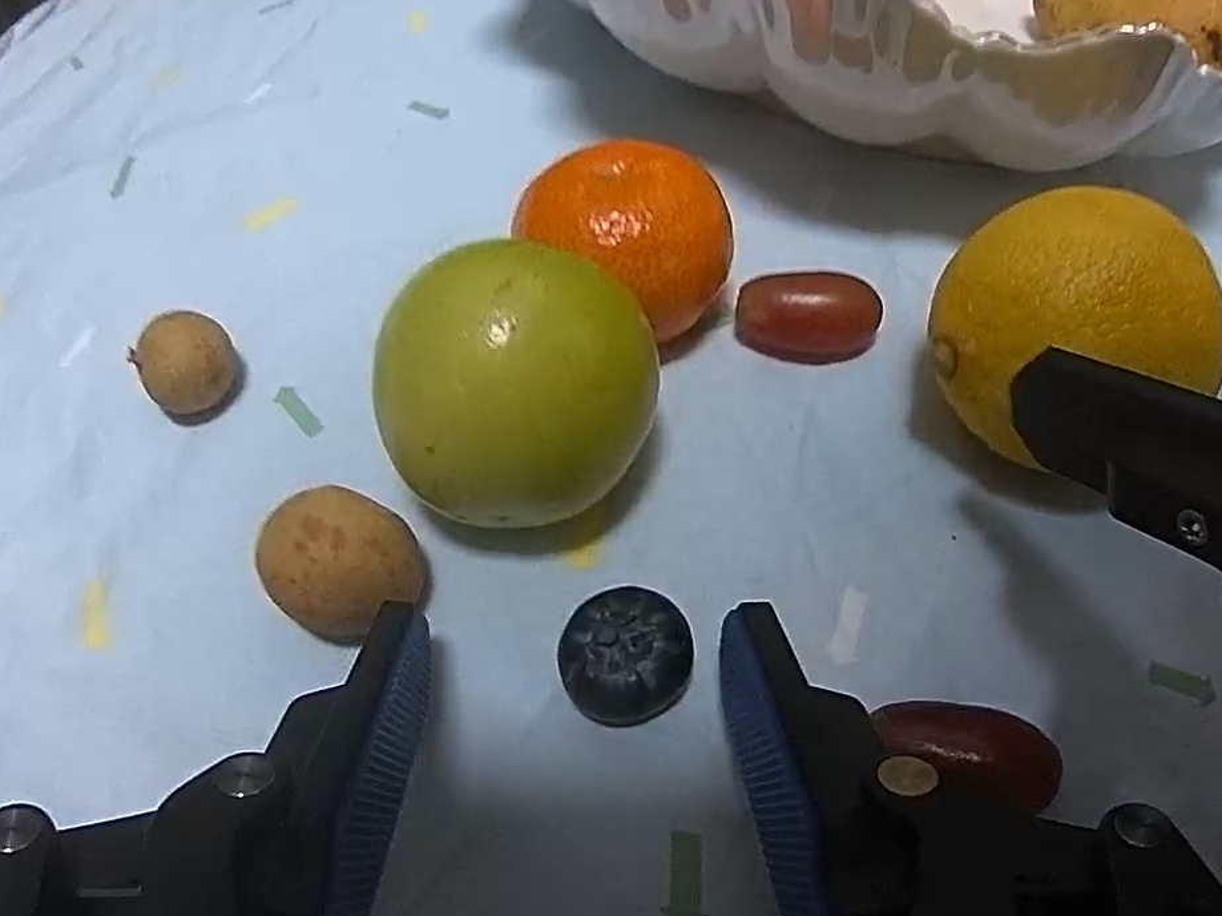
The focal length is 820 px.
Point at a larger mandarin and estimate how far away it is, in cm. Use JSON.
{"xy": [624, 235], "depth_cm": 15.1}
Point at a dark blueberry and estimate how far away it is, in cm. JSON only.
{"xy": [624, 654], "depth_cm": 12.0}
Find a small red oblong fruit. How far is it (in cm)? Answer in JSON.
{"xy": [809, 314], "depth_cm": 16.0}
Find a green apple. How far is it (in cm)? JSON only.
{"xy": [516, 382], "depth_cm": 12.0}
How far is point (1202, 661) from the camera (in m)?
0.12
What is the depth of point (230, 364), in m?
0.17
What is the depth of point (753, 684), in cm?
9.9
